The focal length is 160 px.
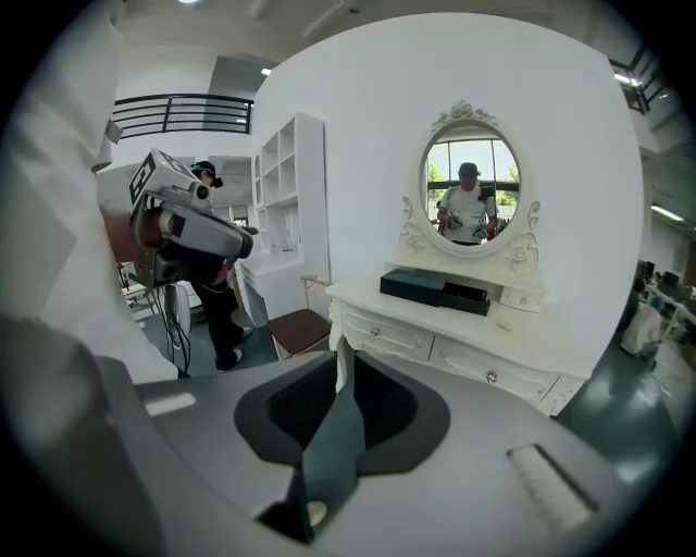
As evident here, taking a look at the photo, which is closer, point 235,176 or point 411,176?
point 411,176

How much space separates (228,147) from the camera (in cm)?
211.2

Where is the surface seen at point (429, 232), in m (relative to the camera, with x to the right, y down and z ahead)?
(0.421, -0.224, 0.792)

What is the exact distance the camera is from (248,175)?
3041mm

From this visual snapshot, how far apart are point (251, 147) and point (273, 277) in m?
2.803

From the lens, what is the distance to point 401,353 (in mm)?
588

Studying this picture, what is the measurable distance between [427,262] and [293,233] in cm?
147.3

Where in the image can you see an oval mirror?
[469,186]

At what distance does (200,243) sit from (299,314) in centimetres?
119.5

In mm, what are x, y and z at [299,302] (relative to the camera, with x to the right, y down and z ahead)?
(-408, 234, 1341)

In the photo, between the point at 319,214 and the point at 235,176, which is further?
the point at 235,176

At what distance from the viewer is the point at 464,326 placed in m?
0.458

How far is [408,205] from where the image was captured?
0.829 meters

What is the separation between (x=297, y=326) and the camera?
1106 millimetres

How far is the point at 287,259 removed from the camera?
141.3cm

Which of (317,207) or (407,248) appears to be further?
(317,207)

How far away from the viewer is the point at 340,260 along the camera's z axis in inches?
55.04

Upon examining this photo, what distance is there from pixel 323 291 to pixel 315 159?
1.063m
